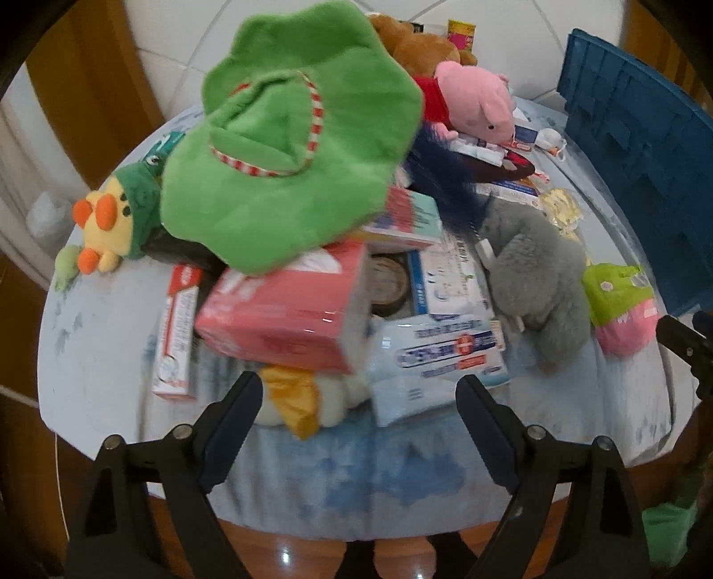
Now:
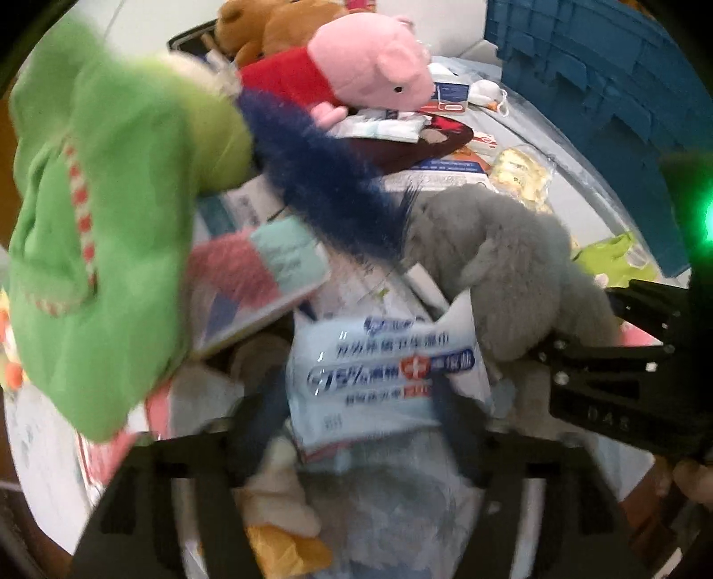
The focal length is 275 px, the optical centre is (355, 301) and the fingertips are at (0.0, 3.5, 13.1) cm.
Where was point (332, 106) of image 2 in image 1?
[447, 128]
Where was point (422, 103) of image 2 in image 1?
[503, 140]
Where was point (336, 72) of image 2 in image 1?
[454, 105]
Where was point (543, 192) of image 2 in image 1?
[574, 225]
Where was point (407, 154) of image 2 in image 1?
[492, 173]
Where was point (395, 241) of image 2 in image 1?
[476, 225]
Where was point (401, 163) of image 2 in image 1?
[487, 178]
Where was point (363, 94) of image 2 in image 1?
[468, 125]
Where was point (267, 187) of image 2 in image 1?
[405, 173]
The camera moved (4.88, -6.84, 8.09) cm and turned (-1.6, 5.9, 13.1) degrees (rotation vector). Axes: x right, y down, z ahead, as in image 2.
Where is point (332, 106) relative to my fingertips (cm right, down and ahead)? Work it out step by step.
Same point in image 1: (447, 128)
Lens distortion: too large to triangulate
Estimated depth ≈ 18.8 cm
Right of the camera ≈ -1.9 cm
Down from the camera ≈ -16.4 cm
Offset = (right, down, depth) - fingertips = (-1.9, -16.4, 18.8) - (0.0, 3.5, 13.1) = (-1.9, -19.9, 5.7) cm
Between the fingers? no
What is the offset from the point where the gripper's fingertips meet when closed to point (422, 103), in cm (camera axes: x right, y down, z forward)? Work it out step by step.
Same point in image 1: (503, 140)
Lens distortion: too large to triangulate
Estimated depth ≈ 20.0 cm
Right of the camera ≈ 6.2 cm
Down from the camera ≈ -18.3 cm
Offset = (right, down, depth) - fingertips = (6.2, -18.3, 20.0) - (0.0, 3.5, 13.1) = (6.2, -21.8, 6.9) cm
Between the fingers? no
